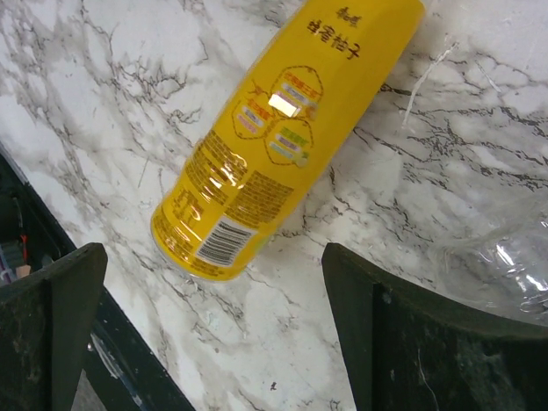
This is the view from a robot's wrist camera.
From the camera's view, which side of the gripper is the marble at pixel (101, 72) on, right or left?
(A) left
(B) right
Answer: A
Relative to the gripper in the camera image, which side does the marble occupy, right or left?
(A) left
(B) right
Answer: A
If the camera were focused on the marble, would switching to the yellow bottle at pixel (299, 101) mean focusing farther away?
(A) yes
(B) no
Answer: B
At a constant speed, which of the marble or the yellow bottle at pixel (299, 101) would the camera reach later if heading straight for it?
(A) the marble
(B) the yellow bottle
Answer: A
